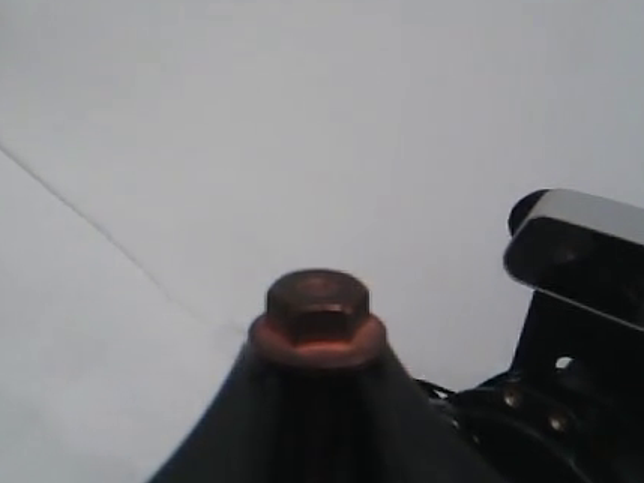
**Question:** Depth estimate for the spot at <308, 321>, please. Measure in centimetres.
**Answer:** Seen from the camera, the spot at <308, 321> lies at a depth of 10.4 cm.

**Question:** Give the 3D distance separating the spot at <365, 213> and the spot at <490, 56>. Measure in centimetres.
**Answer:** As the crow flies, the spot at <365, 213> to the spot at <490, 56> is 17.1 cm.

**Question:** Length of the straight line joining the spot at <344, 258> and the spot at <128, 170>? Measure in centimetres.
**Answer:** From the spot at <344, 258> to the spot at <128, 170> it is 21.9 cm.

**Question:** The spot at <365, 213>: more than 100 cm from the lens or not? True or false?
**Answer:** False.

**Question:** Measure how far the spot at <123, 315> and the spot at <308, 321> are from each other. Measure in centimetres.
**Answer:** distance from the spot at <123, 315> to the spot at <308, 321> is roughly 58.8 cm

**Question:** So how far away from us is the spot at <105, 287> in this picture? Measure in centimetres.
**Answer:** The distance between the lens and the spot at <105, 287> is 67.3 cm.

